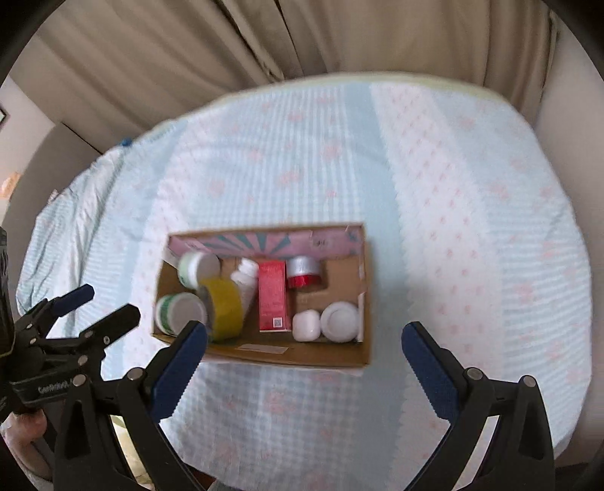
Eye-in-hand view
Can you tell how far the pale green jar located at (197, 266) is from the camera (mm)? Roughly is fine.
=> In this image, the depth of the pale green jar located at (197, 266) is roughly 349 millimeters.
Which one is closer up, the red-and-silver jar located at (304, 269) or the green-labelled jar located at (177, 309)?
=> Between the red-and-silver jar located at (304, 269) and the green-labelled jar located at (177, 309), the one that comes first in depth is the green-labelled jar.
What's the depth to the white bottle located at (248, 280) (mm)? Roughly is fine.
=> Relative to the camera, the white bottle located at (248, 280) sits at a depth of 352 millimeters.
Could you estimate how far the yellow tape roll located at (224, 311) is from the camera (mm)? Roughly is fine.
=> Looking through the camera, the yellow tape roll located at (224, 311) is about 307 millimeters away.
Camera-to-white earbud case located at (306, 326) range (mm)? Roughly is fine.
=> The range from the camera to the white earbud case located at (306, 326) is 315 millimeters.
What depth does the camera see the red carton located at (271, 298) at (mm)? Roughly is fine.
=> From the viewpoint of this photo, the red carton located at (271, 298) is 335 millimeters away.
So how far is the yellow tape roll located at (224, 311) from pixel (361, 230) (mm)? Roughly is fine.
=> A straight line from the yellow tape roll located at (224, 311) to pixel (361, 230) would be 215 millimeters long.
